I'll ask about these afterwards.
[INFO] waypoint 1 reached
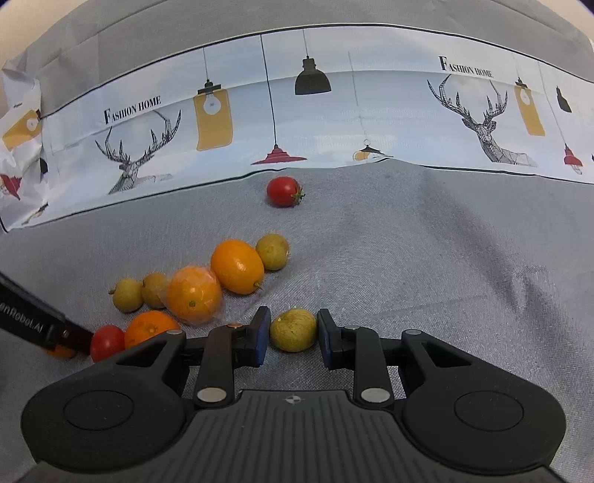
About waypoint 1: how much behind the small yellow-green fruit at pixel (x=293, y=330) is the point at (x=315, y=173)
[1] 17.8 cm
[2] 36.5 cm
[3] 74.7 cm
[1]
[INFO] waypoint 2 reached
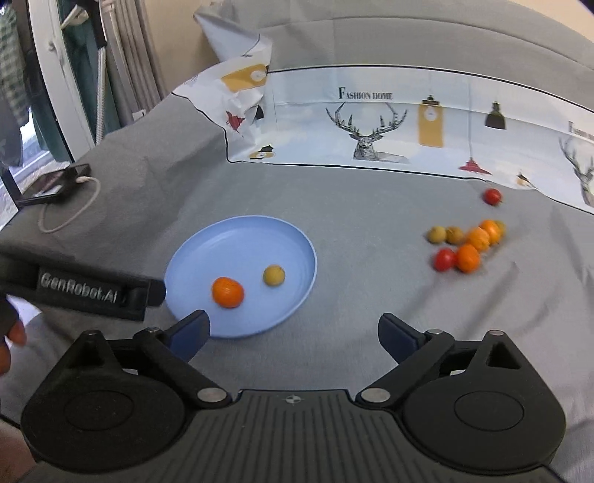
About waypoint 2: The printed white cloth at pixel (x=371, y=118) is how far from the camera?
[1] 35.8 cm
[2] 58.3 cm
[2]
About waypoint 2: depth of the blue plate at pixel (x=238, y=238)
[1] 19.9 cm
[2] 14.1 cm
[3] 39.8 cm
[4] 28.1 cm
[3]
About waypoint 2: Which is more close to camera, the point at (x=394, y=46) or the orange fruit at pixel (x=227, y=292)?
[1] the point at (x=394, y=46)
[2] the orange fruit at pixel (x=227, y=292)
[2]
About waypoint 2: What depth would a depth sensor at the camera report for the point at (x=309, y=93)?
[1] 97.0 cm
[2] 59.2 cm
[2]
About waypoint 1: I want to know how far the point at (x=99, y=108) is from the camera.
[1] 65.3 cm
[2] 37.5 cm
[2]
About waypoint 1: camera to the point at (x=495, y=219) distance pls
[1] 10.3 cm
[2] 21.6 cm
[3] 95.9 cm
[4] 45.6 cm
[2]
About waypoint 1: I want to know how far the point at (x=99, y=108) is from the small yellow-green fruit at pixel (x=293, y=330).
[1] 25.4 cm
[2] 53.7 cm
[2]
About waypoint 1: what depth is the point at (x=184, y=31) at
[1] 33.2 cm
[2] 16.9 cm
[1]
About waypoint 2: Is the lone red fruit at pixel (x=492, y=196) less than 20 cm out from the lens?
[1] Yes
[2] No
[2]
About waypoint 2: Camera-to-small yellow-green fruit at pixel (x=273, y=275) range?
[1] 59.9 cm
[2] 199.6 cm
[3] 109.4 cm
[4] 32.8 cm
[4]
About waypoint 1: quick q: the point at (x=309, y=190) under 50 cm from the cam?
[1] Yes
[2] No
[1]
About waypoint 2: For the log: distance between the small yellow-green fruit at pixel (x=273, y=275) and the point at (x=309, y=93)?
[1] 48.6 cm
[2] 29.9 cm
[1]
